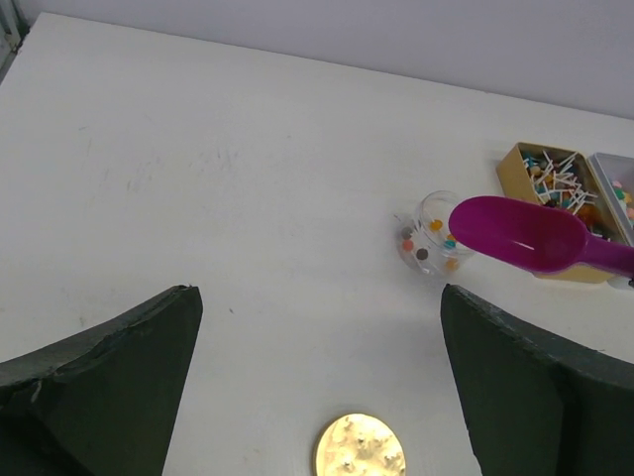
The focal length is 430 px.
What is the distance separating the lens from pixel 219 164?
524 mm

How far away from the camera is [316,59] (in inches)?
26.94

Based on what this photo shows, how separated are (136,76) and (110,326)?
22.17 inches

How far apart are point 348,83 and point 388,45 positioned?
0.088 metres

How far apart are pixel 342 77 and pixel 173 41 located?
0.840ft

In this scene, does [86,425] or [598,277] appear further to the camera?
[598,277]

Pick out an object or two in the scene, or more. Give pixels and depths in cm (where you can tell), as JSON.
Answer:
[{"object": "small clear jar", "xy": [431, 233]}, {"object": "scoop", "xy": [522, 235], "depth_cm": 37.9}]

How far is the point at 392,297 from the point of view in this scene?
0.473 metres

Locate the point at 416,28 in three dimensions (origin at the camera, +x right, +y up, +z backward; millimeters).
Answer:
(151, 316, -647)

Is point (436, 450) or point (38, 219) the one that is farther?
point (38, 219)

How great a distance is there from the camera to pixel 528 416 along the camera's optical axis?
0.084 meters

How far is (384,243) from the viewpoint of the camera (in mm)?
513

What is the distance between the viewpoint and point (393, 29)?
0.648 m

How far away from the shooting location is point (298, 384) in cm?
40.0

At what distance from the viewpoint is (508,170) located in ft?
1.971

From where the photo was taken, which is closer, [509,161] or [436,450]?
[436,450]

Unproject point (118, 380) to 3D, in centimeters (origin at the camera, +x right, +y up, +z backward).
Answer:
(-4.3, -3.1, -9.2)

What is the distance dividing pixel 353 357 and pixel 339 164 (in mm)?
258
